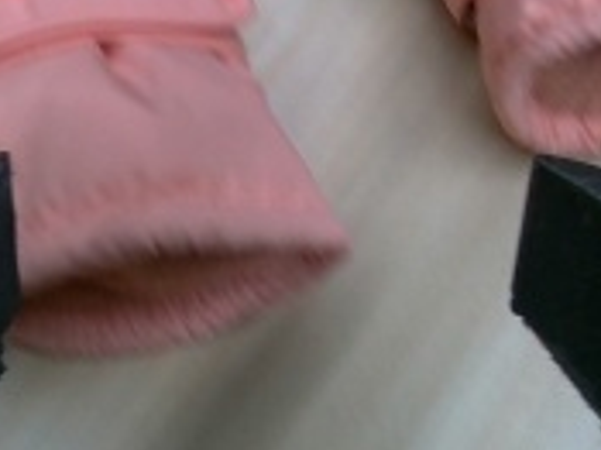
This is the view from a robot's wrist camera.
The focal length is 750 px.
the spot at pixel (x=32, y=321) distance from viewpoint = 15.2 cm.
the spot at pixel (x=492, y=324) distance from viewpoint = 17.4 cm.
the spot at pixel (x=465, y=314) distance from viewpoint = 17.4 cm.
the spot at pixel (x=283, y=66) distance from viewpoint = 19.7 cm.
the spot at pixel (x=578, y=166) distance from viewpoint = 10.0 cm.
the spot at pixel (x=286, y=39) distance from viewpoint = 20.1 cm.
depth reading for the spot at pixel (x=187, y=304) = 15.7 cm.
